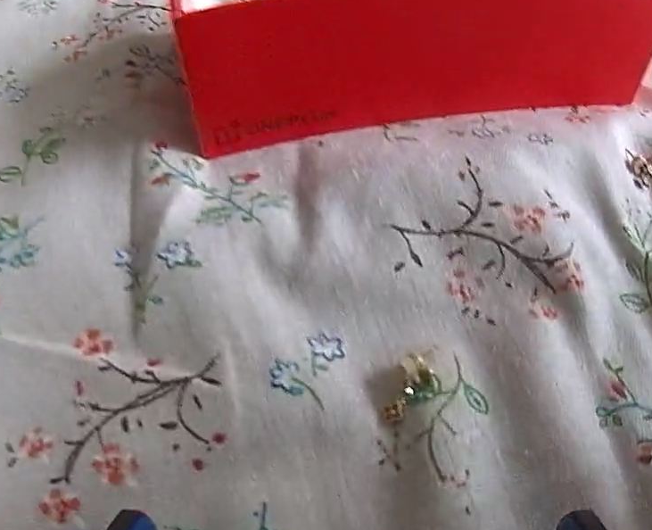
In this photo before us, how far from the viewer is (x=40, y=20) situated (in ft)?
0.804

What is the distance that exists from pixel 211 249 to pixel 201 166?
1.55 inches

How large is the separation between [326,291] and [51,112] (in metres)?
0.141

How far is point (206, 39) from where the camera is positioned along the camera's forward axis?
0.478 feet

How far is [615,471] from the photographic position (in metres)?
0.114

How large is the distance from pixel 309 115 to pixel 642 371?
0.423 ft

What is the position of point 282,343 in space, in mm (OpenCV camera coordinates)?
(-11, 20, 136)

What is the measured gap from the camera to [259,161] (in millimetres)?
179

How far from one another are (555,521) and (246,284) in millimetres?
98

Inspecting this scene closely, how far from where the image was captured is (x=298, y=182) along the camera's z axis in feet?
0.558

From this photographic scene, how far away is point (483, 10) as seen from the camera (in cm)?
15.7

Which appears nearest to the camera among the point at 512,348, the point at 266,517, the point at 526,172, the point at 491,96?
the point at 266,517

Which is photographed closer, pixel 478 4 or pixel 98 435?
pixel 98 435

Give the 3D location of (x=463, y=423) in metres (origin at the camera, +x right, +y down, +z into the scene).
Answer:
(0.033, 0.037, 0.125)

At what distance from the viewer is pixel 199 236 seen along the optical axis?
0.154 m

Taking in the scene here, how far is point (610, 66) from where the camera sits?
0.603 feet

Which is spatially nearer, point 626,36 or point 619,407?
point 619,407

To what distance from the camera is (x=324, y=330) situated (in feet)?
0.457

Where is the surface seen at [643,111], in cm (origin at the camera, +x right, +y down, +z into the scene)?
(13.1, -7.1, 19.9)

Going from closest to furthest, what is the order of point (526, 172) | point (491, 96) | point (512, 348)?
point (512, 348), point (526, 172), point (491, 96)

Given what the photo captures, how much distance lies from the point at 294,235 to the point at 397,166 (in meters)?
0.041

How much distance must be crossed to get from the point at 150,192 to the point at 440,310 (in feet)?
0.309

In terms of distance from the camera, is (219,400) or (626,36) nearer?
(219,400)
